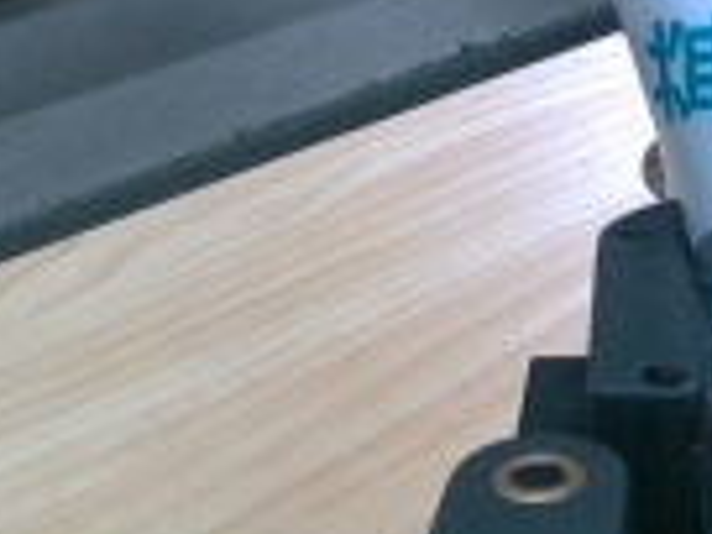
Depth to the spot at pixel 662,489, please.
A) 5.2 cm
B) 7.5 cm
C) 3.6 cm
B
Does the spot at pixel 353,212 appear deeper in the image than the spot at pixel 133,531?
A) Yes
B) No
A
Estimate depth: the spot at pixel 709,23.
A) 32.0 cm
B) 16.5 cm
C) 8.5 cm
C
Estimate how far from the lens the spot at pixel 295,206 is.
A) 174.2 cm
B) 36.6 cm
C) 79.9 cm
B
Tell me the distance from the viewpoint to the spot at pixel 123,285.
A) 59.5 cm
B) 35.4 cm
B
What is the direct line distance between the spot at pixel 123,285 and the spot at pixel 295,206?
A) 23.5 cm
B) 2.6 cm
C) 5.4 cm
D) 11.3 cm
C
